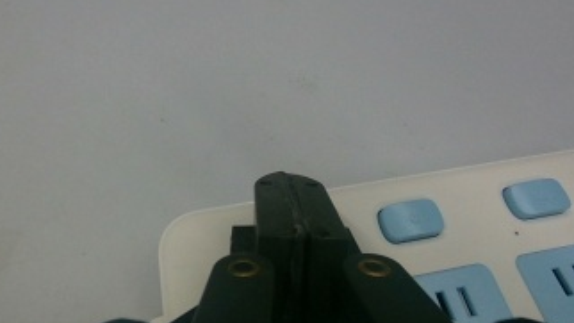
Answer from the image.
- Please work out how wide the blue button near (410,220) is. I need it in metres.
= 0.011
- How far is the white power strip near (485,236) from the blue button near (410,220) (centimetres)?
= 2.3
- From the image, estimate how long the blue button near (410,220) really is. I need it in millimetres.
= 19
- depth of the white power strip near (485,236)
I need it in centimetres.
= 11.3
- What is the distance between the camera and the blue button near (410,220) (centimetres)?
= 11.3
